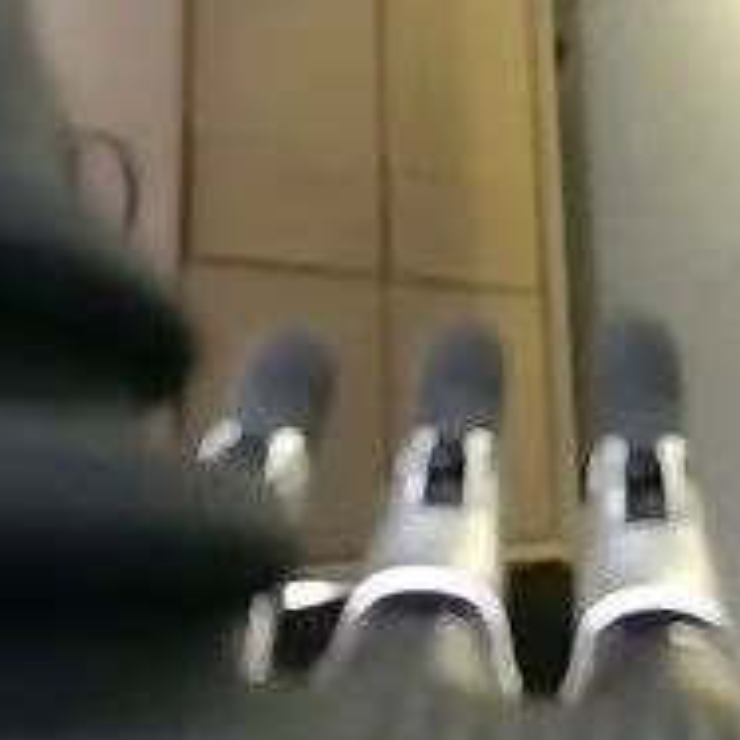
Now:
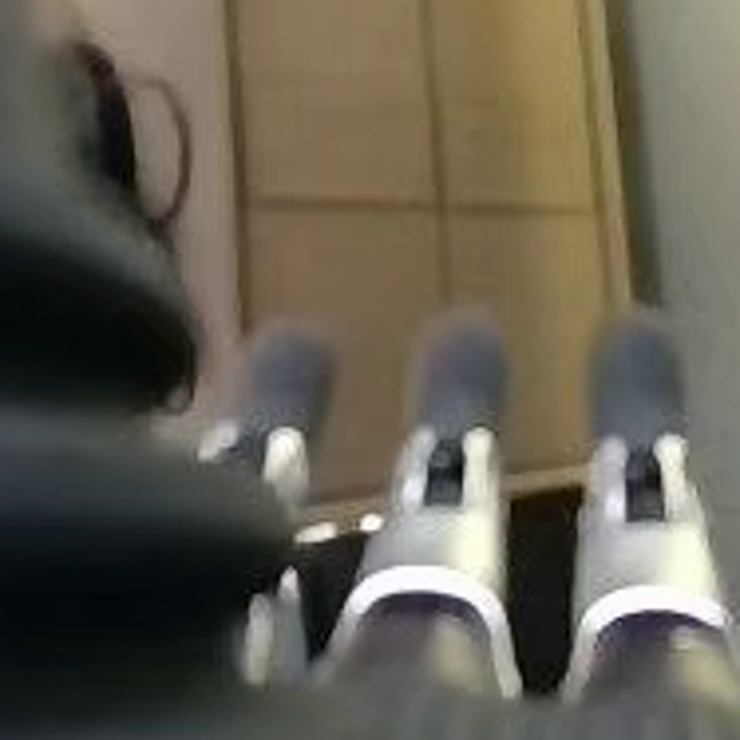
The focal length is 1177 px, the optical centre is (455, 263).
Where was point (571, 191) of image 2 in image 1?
[516, 268]
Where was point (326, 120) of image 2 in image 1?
[278, 183]
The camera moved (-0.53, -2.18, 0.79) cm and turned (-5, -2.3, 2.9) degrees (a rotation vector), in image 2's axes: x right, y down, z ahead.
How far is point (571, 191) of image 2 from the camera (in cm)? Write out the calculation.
In image 1: (516, 268)
Lens distortion: small
Corrected for the turn = (516, 268) rotated by (5, 2.3, -2.9) degrees = (561, 161)
Shift in y = 161 - 191 = -30 px
Pixels from centre = 161 - 263 = -102 px
Depth = (focal length × move down - pixels from centre × move ahead) / shift = (1177 × (-2.18) - (-102) × 0.79) / (-30) = (-2565.86 - (-80.58)) / (-30) = -2485.28 / (-30) = 82.8 cm
